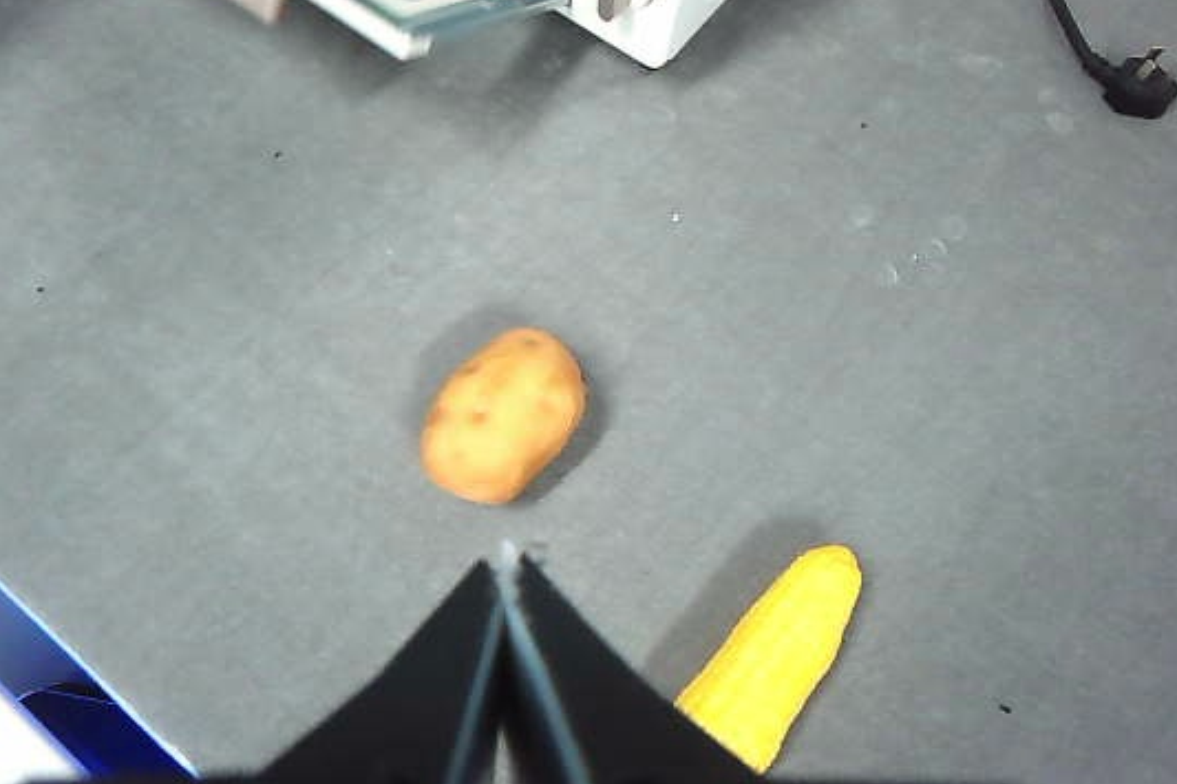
Question: In a y-up frame laid over the photo, is the y component of the offset vector from the orange-brown potato toward the yellow corn cob negative or positive?
Answer: Negative

Question: In a horizontally flipped copy of this photo, which side of the orange-brown potato would the yellow corn cob be on: right or left?
Answer: Left

Question: If this photo were printed on clear film and viewed from the back, would the orange-brown potato be on the right or left of the yellow corn cob?
Answer: Right

